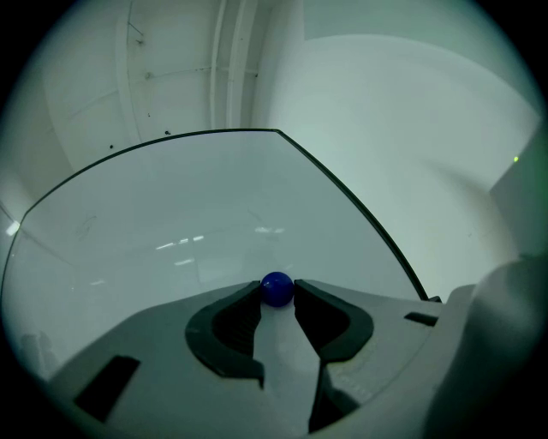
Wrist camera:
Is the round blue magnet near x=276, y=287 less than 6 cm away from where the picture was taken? no
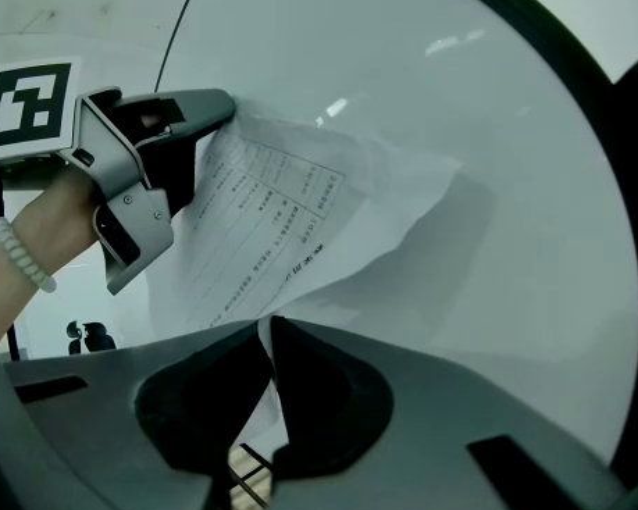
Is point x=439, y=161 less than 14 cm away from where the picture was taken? yes
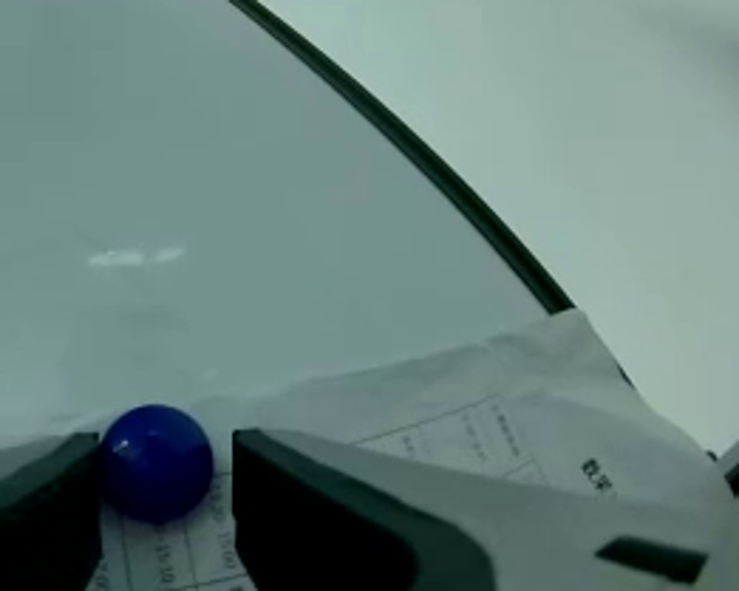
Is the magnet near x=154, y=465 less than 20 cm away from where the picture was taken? yes
